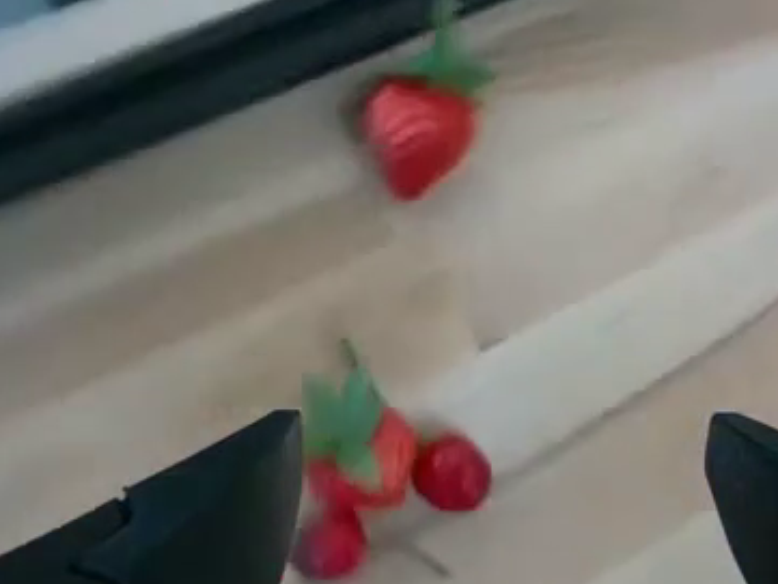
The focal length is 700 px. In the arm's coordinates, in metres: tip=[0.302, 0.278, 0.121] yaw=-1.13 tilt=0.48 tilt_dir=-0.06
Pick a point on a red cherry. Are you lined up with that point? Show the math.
Red cherry: pixel (332, 541)
Where the gripper would land: (388, 402)
Error right in the picture ≈ -0.018 m
Error up in the picture ≈ -0.043 m
Picture right, in the arm's axes = (cos(yaw), sin(yaw)) = (cos(-1.13), sin(-1.13)) = (0.427, -0.904)
Picture up, in the arm's axes = (-sin(yaw), cos(yaw)) = (0.904, 0.427)
Move = error right * picture right + error up * picture up = -0.018 * (0.427, -0.904) + (-0.043) * (0.904, 0.427) = (-0.047, -0.002) m
Goal = tip + move = (0.302, 0.278) + (-0.047, -0.002) = (0.255, 0.276) m
Distance to move = sqrt((-0.047)^2 + (-0.002)^2) = 0.047 m
Lined up (within 0.02 m)? 0.047 >= 0.02, so no
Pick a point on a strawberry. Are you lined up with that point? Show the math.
Strawberry: pixel (419, 104)
Where the gripper would land: (388, 402)
Error right in the picture ≈ 0.005 m
Error up in the picture ≈ 0.090 m
Picture right, in the arm's axes = (cos(yaw), sin(yaw)) = (cos(-1.13), sin(-1.13)) = (0.427, -0.904)
Picture up, in the arm's axes = (-sin(yaw), cos(yaw)) = (0.904, 0.427)
Move = error right * picture right + error up * picture up = 0.005 * (0.427, -0.904) + 0.090 * (0.904, 0.427) = (0.083, 0.034) m
Goal = tip + move = (0.302, 0.278) + (0.083, 0.034) = (0.385, 0.312) m
Distance to move = sqrt(0.083^2 + 0.034^2) = 0.090 m
Lined up (within 0.02 m)? 0.090 >= 0.02, so no
